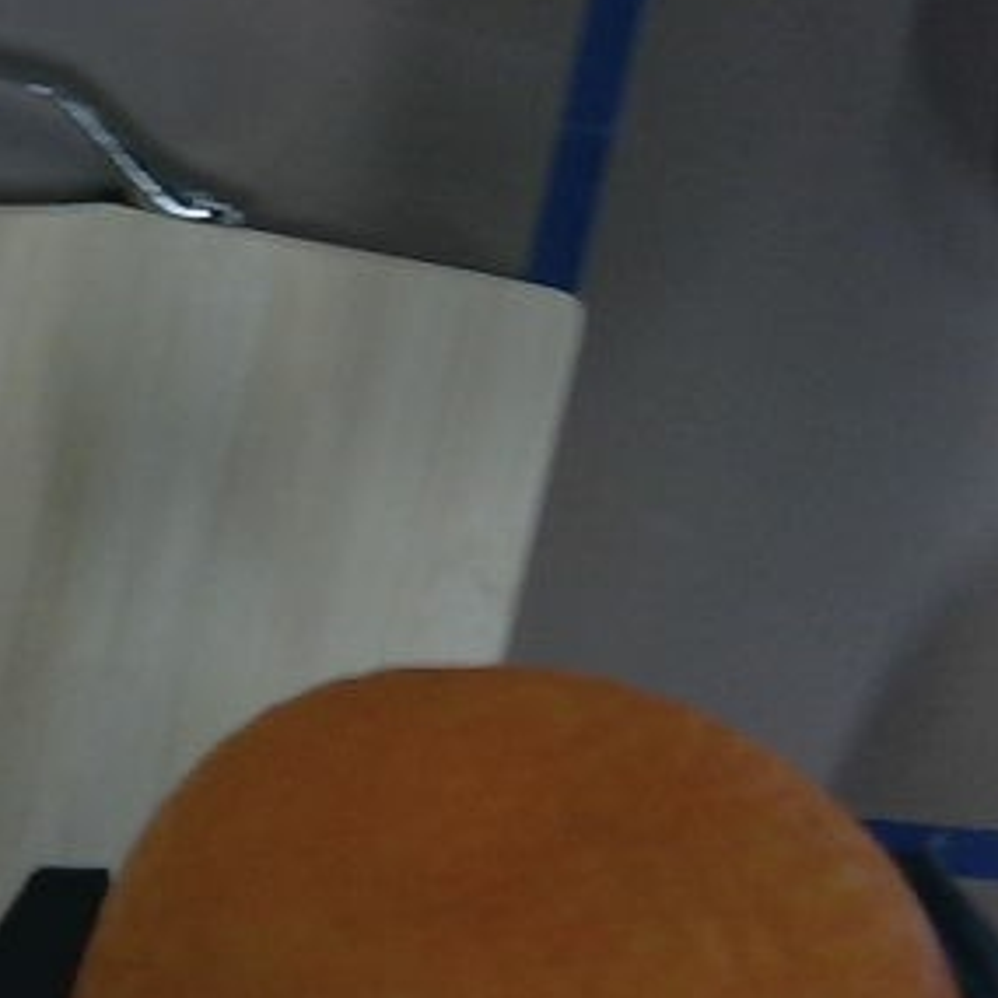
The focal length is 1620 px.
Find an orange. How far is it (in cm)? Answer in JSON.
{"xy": [520, 929], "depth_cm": 10.9}
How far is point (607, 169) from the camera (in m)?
0.273
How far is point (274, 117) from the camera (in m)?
0.260
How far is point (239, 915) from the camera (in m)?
0.113
